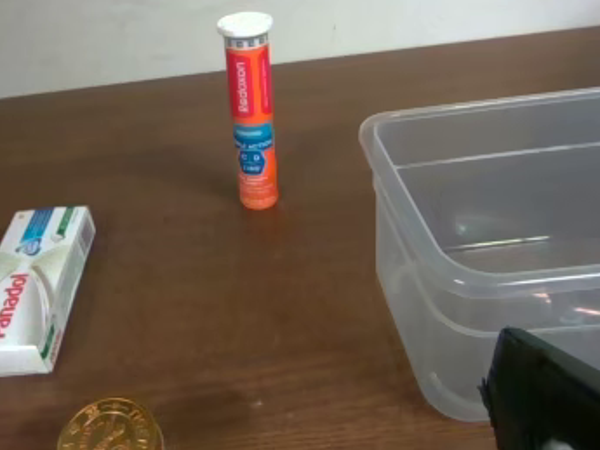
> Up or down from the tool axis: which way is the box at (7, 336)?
down
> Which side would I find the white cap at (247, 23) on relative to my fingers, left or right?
right
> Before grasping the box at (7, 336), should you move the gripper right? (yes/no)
no
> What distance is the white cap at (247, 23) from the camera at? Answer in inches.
13.5
